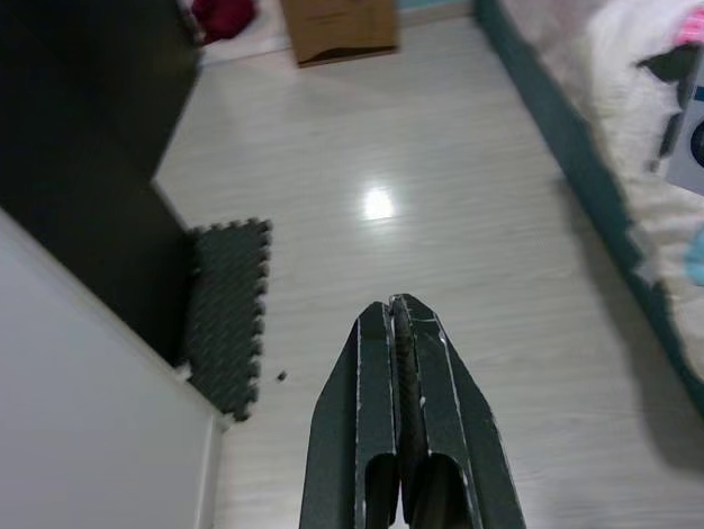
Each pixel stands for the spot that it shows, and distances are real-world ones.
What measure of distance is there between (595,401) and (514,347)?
16.0 centimetres

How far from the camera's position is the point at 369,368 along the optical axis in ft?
0.26

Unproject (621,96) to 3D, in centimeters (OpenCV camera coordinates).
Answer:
(41.1, -25.6, 69.8)

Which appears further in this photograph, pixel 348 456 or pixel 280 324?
pixel 280 324

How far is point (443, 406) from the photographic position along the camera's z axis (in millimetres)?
71

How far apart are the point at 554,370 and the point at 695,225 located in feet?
1.18

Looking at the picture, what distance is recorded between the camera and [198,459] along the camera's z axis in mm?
783

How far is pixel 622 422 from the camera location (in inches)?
30.60

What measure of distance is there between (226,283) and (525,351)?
2.190ft

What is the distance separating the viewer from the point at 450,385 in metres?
0.07

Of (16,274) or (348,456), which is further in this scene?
(16,274)

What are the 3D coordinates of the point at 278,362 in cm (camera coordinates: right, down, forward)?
(-14.6, 20.0, 93.5)

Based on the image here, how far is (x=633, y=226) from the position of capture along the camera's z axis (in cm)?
70.0

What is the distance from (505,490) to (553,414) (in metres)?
0.84

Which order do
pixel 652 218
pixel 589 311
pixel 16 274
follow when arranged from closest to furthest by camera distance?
pixel 16 274
pixel 652 218
pixel 589 311

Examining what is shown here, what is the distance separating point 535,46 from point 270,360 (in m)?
0.96

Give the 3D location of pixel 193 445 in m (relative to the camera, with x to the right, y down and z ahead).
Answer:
(-0.262, 0.302, 0.774)

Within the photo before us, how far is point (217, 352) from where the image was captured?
96.8cm

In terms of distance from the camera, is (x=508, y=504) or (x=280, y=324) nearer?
(x=508, y=504)

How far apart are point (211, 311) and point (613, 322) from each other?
2.710 feet

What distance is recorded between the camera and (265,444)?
843 millimetres

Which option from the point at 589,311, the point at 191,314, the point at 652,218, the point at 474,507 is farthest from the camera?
the point at 191,314

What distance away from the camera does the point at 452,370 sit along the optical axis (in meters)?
0.08
